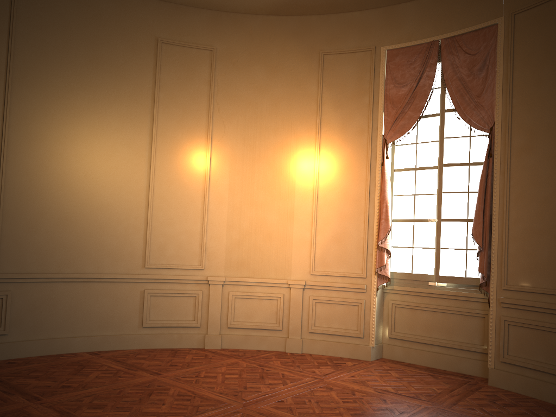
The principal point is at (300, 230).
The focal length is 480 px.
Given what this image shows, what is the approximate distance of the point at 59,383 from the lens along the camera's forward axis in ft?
13.9

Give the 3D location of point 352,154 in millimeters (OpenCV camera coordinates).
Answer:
(637, -936, 5913)

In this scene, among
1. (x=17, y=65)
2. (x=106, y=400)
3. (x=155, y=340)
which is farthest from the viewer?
(x=155, y=340)

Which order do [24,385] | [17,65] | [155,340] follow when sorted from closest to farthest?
[24,385] → [17,65] → [155,340]

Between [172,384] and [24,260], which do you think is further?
[24,260]

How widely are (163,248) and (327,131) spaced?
2495 mm

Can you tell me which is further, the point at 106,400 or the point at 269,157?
the point at 269,157

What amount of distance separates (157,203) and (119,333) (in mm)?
1610

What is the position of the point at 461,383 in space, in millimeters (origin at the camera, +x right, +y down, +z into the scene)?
(1626, 1538, 4862)

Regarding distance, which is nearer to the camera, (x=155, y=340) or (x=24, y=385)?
(x=24, y=385)

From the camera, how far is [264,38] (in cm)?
618

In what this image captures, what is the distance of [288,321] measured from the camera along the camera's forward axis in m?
6.00

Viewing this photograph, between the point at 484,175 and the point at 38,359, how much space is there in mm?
5021

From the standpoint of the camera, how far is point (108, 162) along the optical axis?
222 inches

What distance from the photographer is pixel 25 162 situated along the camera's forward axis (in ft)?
16.8

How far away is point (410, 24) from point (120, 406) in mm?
5048

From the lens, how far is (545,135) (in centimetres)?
454

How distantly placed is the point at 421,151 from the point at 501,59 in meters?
1.30

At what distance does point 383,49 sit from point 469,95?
126cm

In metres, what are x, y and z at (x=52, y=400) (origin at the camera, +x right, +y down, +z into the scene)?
(-1.94, 1.33, 3.79)

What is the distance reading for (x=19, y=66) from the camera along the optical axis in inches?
200

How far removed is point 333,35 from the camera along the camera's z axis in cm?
606

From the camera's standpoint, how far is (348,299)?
228 inches
